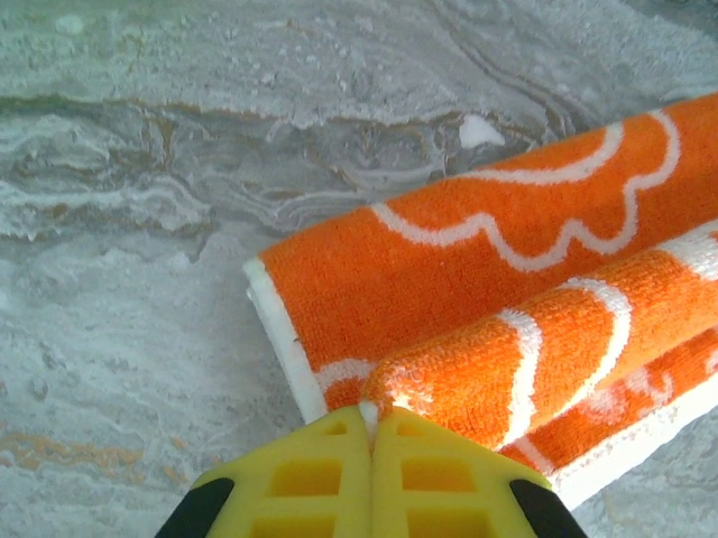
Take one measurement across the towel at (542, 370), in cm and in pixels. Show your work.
Real span ~ 12.1 cm
Edge pixels: (475, 170), (585, 497)
Span in pixels = sqrt((585 - 475)**2 + (497 - 170)**2) = 345 px
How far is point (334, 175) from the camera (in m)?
0.181
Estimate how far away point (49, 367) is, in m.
0.143
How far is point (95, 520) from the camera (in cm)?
13.2
